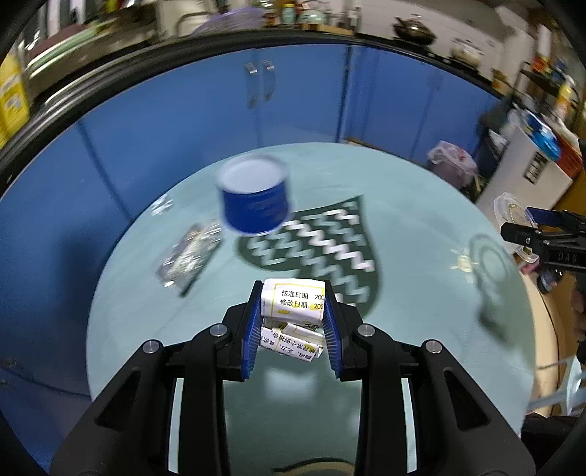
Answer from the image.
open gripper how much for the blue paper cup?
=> 6.5 centimeters.
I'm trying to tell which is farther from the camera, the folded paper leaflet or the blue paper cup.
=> The blue paper cup.
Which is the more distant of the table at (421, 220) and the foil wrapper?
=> The table.
